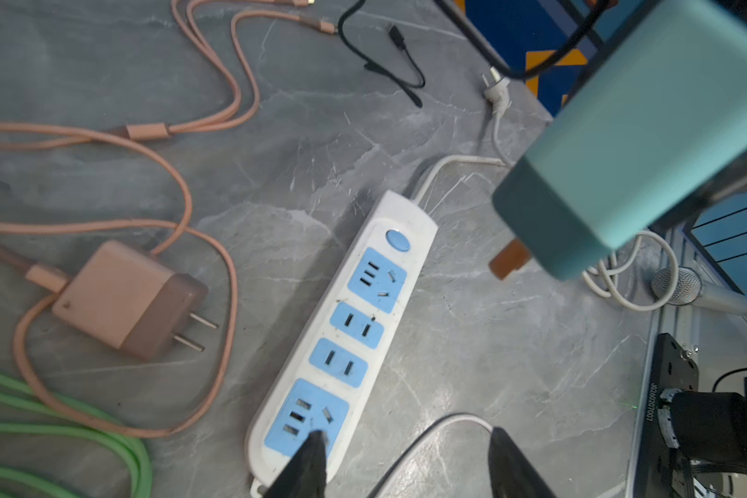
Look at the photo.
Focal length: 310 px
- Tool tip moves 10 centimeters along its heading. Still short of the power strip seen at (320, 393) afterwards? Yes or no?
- no
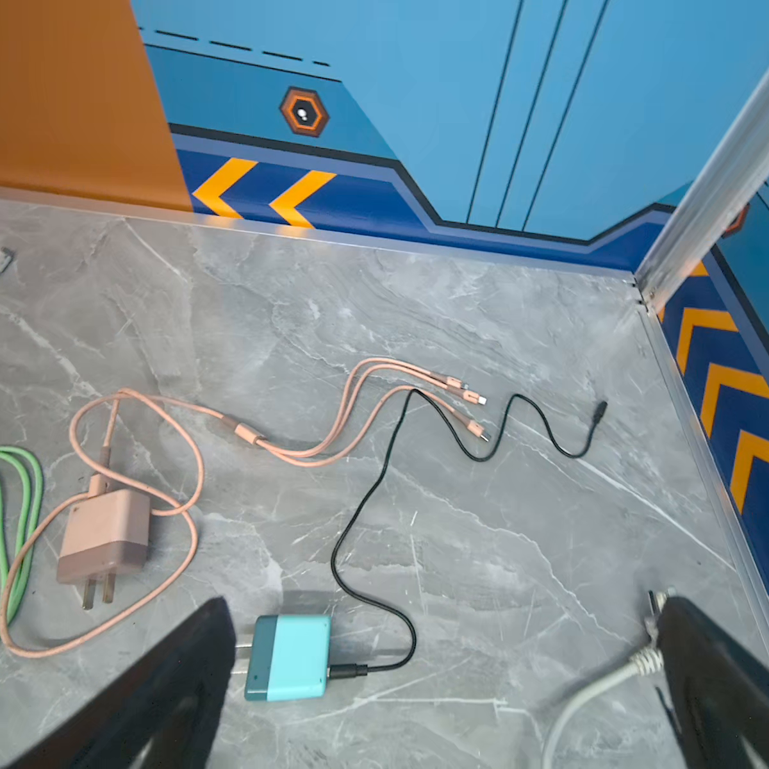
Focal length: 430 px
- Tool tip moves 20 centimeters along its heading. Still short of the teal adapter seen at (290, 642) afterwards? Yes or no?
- no
